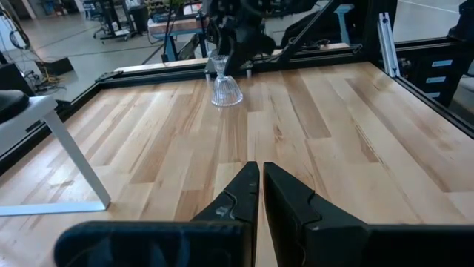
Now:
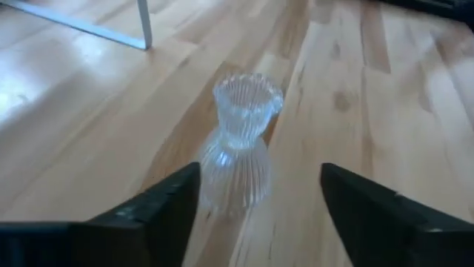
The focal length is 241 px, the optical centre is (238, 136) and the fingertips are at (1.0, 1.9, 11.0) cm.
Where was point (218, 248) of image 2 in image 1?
out of view
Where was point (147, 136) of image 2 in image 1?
out of view
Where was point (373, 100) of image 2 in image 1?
[326, 171]
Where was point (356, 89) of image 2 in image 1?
[307, 166]
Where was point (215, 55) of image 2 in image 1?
[173, 188]
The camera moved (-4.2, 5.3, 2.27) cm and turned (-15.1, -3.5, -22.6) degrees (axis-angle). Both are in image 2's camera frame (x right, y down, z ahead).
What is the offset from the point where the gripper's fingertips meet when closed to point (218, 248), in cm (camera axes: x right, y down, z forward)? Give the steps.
In image 1: out of view, so can't triangulate
Estimated depth: about 16.4 cm
Right of the camera = (x - centre x) * depth / focal length = (218 - 238) * 16.4 / 241 = -1.4 cm
Down from the camera = (y - centre y) * depth / focal length = (248 - 136) * 16.4 / 241 = 7.6 cm
Offset = (right, down, depth) - fingertips = (-1.4, 7.6, 16.4) - (1.0, 1.9, 11.0) = (-2.4, 5.7, 5.4) cm
Is that point where the fingertips would close? no
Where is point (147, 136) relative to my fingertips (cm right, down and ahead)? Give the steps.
In image 1: out of view, so can't triangulate
Estimated depth: about 21.5 cm
Right of the camera = (x - centre x) * depth / focal length = (147 - 238) * 21.5 / 241 = -8.1 cm
Down from the camera = (y - centre y) * depth / focal length = (136 - 136) * 21.5 / 241 = 0.0 cm
Offset = (right, down, depth) - fingertips = (-8.1, 0.0, 21.5) - (1.0, 1.9, 11.0) = (-9.1, -1.9, 10.5) cm
Is that point where the fingertips would close? no
